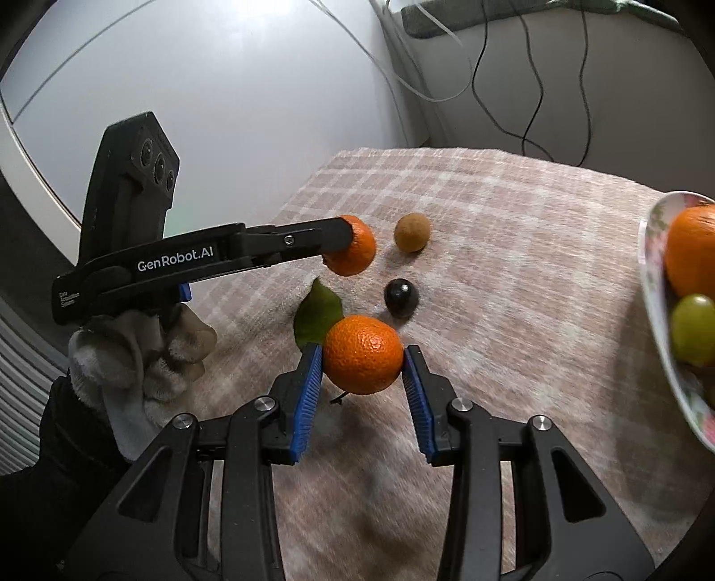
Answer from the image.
The straight-line distance between the leafy mandarin @ (363, 354) and the kiwi @ (412, 233) is 11 cm.
The straight-line distance between the point at (396, 507) and the point at (402, 414) is 5 cm.
The straight-line distance between the point at (267, 309) and the point at (190, 178) is 21 cm.
The straight-line distance between the point at (410, 514) and the point at (277, 210) is 39 cm.
From where the picture was taken, the kiwi @ (412, 233) is about 19 cm away.
